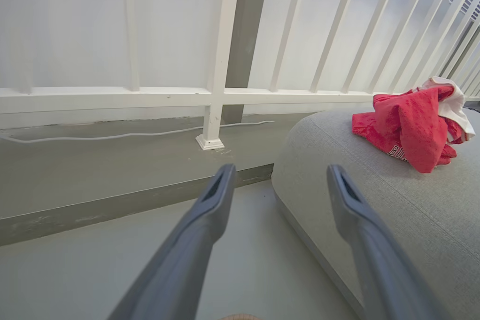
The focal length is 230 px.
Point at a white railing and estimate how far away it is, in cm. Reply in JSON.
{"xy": [478, 56], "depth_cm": 160.7}
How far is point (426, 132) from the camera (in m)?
0.343
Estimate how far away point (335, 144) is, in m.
0.459
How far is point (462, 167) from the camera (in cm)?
42.3
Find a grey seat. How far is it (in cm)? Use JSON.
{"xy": [476, 216], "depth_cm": 33.4}
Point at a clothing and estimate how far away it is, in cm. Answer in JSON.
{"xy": [418, 120], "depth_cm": 34.2}
